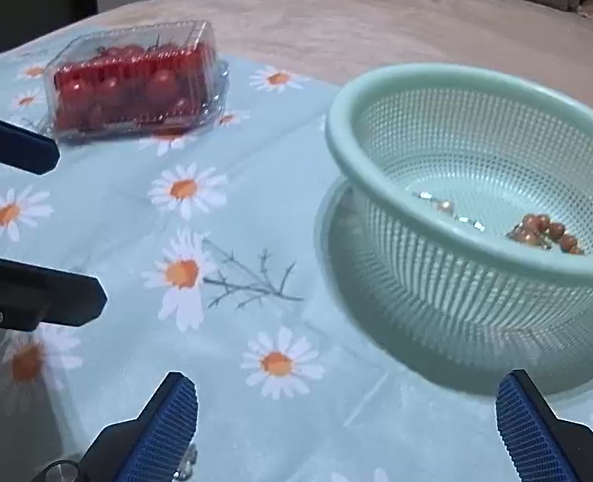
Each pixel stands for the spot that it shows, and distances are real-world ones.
[INFO] Euclidean distance point (322, 102) to point (231, 264): 20.4 centimetres
[INFO] Euclidean distance point (136, 136) to point (213, 164): 9.1 centimetres
[INFO] Euclidean distance point (210, 182) to point (17, 8): 168.5 centimetres
[INFO] point (588, 168) camera depth: 28.2 centimetres
[INFO] depth at point (213, 164): 33.9 centimetres
[INFO] nearer of point (322, 102) and point (17, 8): point (322, 102)
[INFO] point (136, 136) camera depth: 38.0 centimetres
